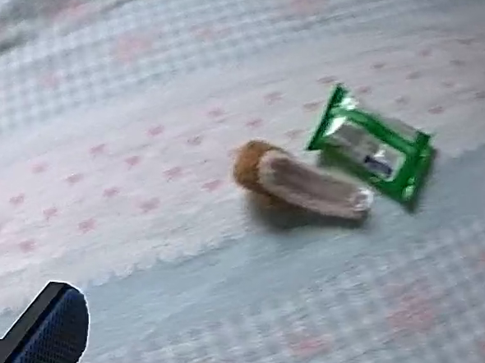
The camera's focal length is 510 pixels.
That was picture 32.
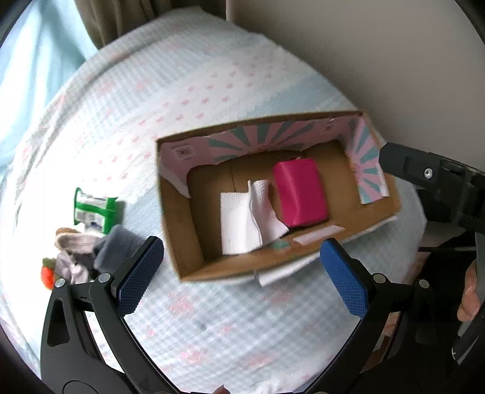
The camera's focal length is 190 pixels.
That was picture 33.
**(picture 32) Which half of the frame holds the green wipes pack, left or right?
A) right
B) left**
A) right

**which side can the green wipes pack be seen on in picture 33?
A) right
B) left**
B) left

